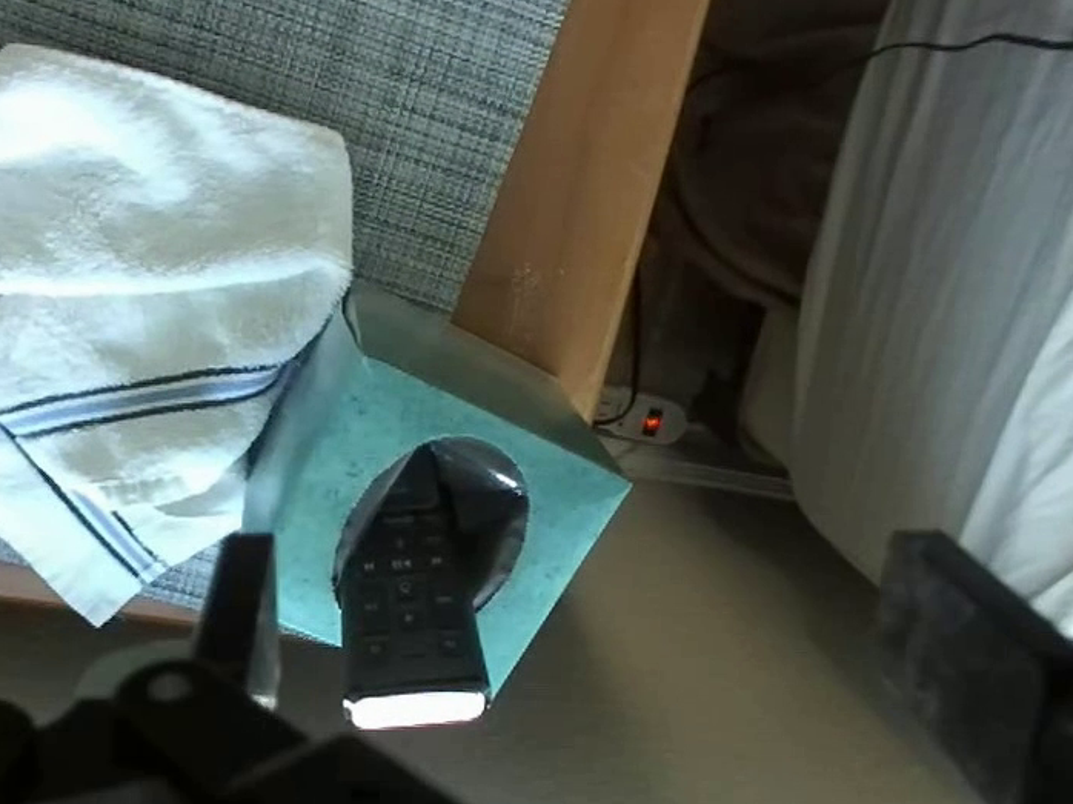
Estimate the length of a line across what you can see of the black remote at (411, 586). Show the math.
True size ~ 5.3 cm
Opposite edges: (339, 592), (478, 582)
Size in pixels = sqrt((478 - 339)**2 + (592 - 582)**2) = 139 px
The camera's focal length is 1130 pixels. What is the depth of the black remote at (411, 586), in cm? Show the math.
Depth = focal length * true size / size in pixels = 1130 * 5.3 / 139 = 43.1 cm
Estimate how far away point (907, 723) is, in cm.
82.3
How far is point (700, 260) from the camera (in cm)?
104.8
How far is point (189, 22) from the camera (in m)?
0.47
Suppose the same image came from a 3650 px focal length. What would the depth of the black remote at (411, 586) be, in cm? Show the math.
Depth = focal length * true size / size in pixels = 3650 * 5.3 / 139 = 139.2 cm
